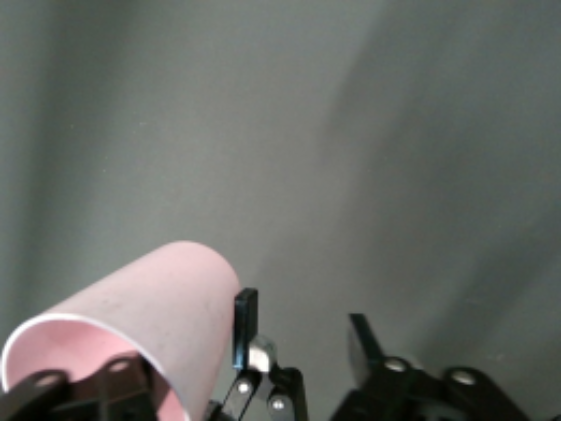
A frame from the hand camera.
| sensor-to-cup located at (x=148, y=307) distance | 13.0 cm |
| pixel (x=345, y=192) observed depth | 50.1 cm |
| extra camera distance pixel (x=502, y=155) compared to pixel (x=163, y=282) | 31.8 cm |
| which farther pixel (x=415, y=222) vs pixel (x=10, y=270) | pixel (x=10, y=270) |
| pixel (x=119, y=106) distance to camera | 47.3 cm |
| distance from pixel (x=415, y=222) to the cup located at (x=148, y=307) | 45.8 cm |
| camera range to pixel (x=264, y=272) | 56.7 cm |
